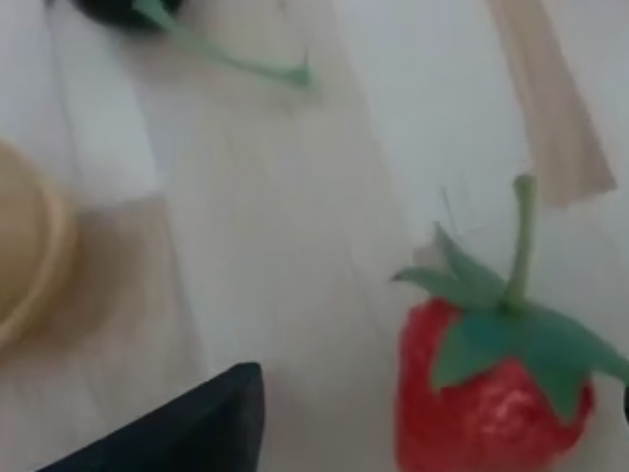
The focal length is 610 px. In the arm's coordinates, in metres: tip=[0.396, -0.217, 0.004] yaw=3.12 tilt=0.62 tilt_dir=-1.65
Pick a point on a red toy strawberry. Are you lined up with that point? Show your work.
Red toy strawberry: at (503, 359)
Going straight down, the gripper lands at: (442, 387)
Error right in the image ~ 0.006 m
Error up in the image ~ 0.001 m
Image right, in the arm's axes = (cos(yaw), sin(yaw)) = (cos(3.12), sin(3.12)) = (-1.000, 0.022)
Image up, in the arm's axes = (-sin(yaw), cos(yaw)) = (-0.022, -1.000)
Move = error right * image right + error up * image up = 0.006 * (-1.000, 0.022) + 0.001 * (-0.022, -1.000) = (-0.006, -0.001) m
Target = tip + move = (0.396, -0.217) + (-0.006, -0.001) = (0.390, -0.218) m
Length of the move = sqrt((-0.006)**2 + (-0.001)**2) = 0.006 m
Lined up (within 0.02 m)? 0.006 < 0.02, so yes
